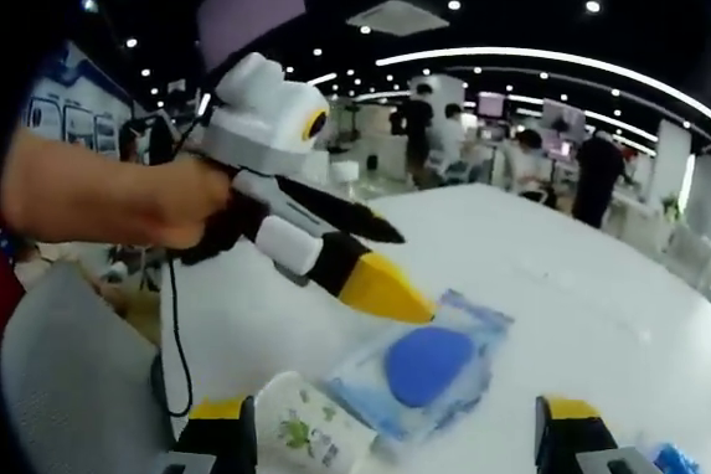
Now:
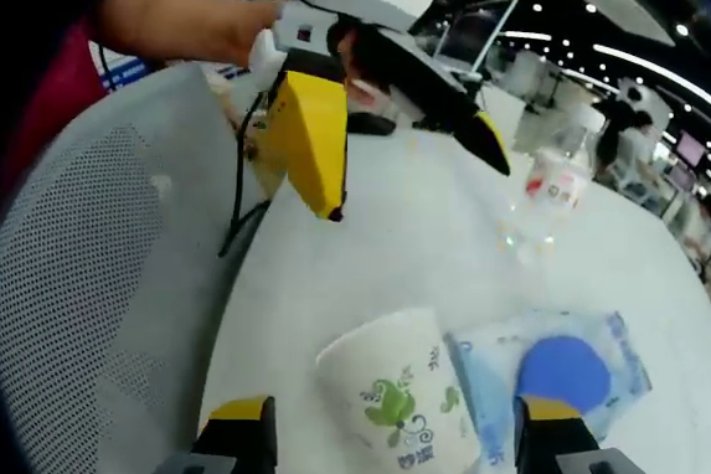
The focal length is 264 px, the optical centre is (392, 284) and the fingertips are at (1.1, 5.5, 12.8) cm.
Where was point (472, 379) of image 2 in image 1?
[347, 395]
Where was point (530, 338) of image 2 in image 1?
[382, 349]
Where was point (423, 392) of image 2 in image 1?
[309, 417]
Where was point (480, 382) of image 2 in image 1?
[360, 397]
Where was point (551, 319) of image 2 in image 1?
[394, 328]
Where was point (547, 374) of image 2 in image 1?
[409, 365]
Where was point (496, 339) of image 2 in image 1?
[356, 364]
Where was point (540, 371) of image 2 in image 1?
[401, 366]
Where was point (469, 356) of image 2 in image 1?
[342, 385]
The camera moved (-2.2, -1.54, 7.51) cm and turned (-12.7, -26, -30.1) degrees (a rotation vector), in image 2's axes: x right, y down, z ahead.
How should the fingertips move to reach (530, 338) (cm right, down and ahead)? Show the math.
In image 1: (382, 349)
Lens distortion: too large to triangulate
Depth by eye: about 19.2 cm
Right of the camera: about 11.3 cm
Down from the camera: about 4.4 cm
From the fingertips = (right, down, depth) - fingertips = (11.3, 4.4, 19.2) - (1.1, 5.5, 12.8) = (10.2, -1.1, 6.4) cm
Would closing now pinch that exact spot? no
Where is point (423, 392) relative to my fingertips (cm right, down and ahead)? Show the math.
In image 1: (309, 417)
Lens distortion: significant, but it mostly cancels in the depth
Without the rotation = (309, 417) rotated by (12.7, 26, 30.1) degrees = (394, 323)
Parallax in y = 323 - 392 = -69 px
Pixels from centre = 323 - 284 = 39 px
Depth = (focal length * move down - pixels from centre * move ahead) / parallax = (264 * (-1.54) - 39 * 7.51) / (-69) = (-406.56 - 292.89) / (-69) = -699.45 / (-69) = 10.1 cm
Right of the camera: about 1.3 cm
Down from the camera: about 4.4 cm
From the fingertips = (right, down, depth) - fingertips = (1.3, 4.4, 10.1) - (1.1, 5.5, 12.8) = (0.2, -1.1, -2.7) cm
Would closing now pinch that exact spot? maybe
